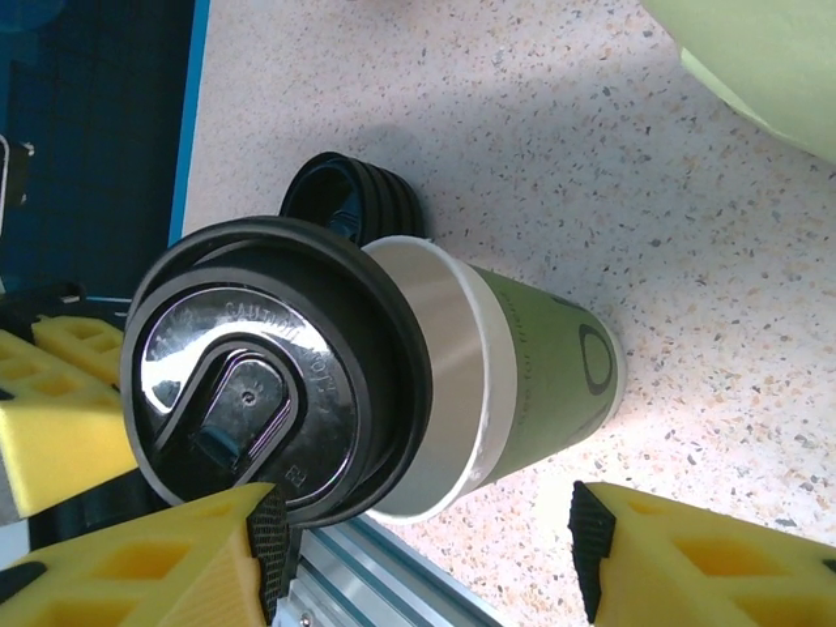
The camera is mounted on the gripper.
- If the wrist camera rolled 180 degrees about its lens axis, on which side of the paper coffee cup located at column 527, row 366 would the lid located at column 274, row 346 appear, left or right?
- Right.
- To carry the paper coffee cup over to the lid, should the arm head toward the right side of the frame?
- No.
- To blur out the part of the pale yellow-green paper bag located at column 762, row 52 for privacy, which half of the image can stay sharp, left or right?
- Left.
